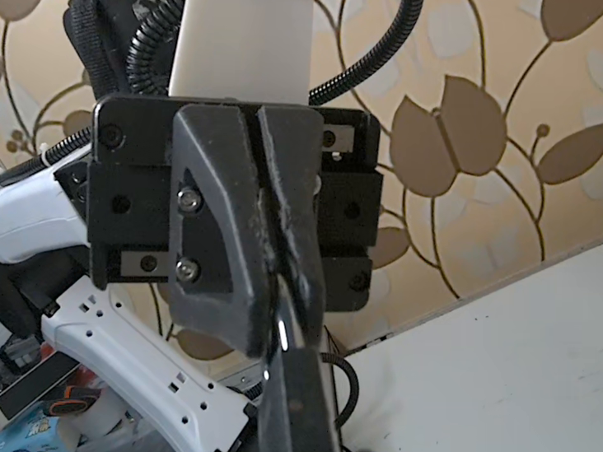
Which one's nearer, point column 365, row 356 or point column 581, row 450? Answer: point column 581, row 450
Which one is closer to the lens, point column 153, row 274 or point column 469, row 276, in this image? Answer: point column 153, row 274
How much further from the camera does point column 8, row 195 appear to be than point column 339, row 274? Use centimeters. Digits only. Answer: 20.1
Please give distance of point column 365, row 356 from point column 153, row 274. Use centimeters. Digits only. Answer: 58.1
what is distance of point column 397, row 124 to the camera
Use centimeters. Digits only. Answer: 71.3
What distance separates point column 397, row 124 from point column 581, row 450? Use centimeters. Digits only. Answer: 38.5
